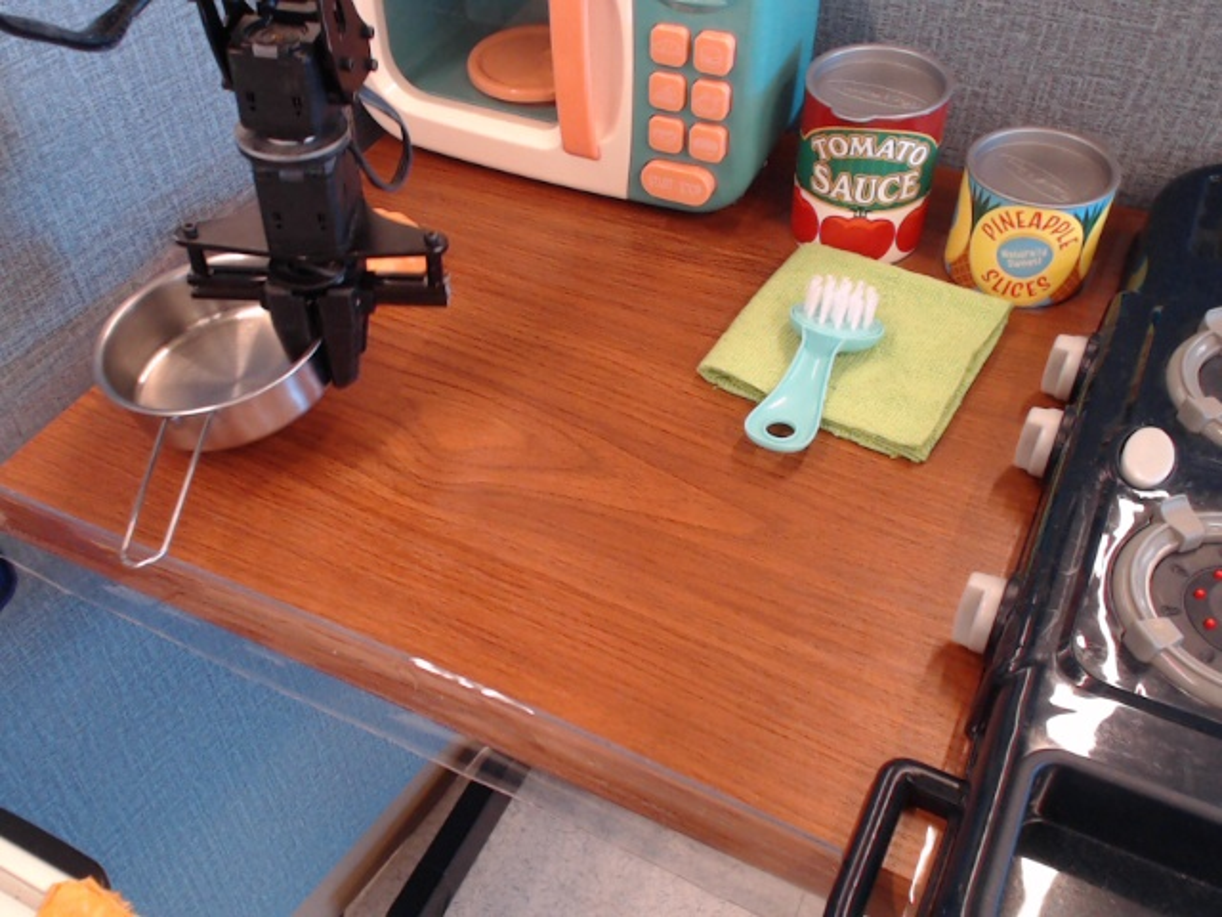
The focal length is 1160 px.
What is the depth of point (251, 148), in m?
0.399
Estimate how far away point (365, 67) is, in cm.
41.3
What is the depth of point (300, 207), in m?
0.420
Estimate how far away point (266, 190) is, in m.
0.415
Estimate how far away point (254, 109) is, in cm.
39.5
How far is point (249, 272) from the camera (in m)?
0.453
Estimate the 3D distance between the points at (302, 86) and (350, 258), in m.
0.069
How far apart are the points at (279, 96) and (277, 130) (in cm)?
1.3
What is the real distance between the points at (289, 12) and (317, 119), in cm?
4.0
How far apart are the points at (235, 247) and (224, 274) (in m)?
0.021
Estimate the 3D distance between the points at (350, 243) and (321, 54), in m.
0.073
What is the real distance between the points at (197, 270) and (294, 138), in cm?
8.0
